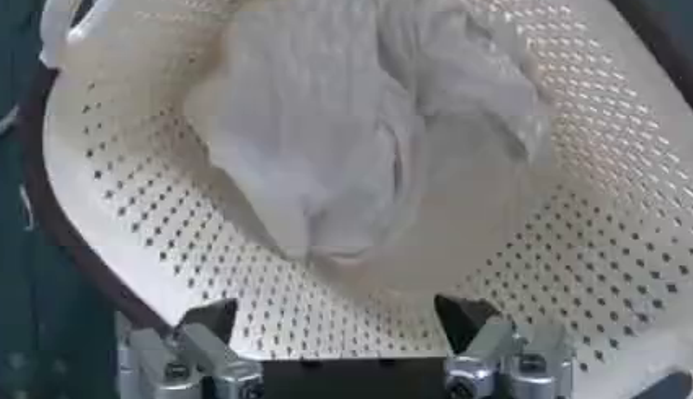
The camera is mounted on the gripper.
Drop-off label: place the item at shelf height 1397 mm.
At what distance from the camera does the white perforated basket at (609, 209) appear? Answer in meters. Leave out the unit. 0.431
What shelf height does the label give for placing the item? The label gives a shelf height of 1397 mm.
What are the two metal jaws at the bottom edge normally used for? Gripping and picking things up.
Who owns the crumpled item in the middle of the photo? Can't tell from the photo.
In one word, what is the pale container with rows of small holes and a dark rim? Basket
